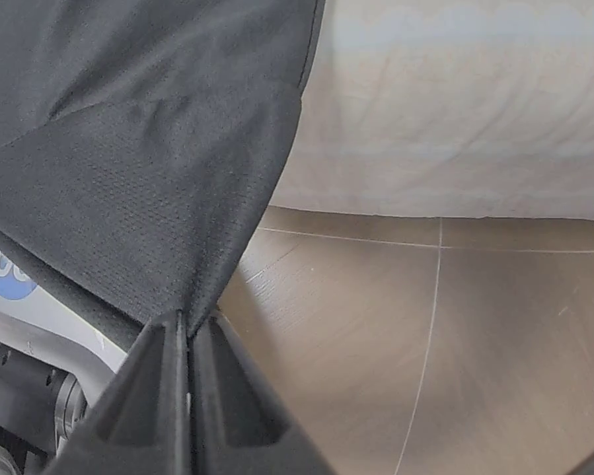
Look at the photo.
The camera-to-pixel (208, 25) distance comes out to 12.4 centimetres.
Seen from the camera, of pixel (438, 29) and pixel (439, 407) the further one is pixel (439, 407).
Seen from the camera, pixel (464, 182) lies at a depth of 22.3 centimetres.
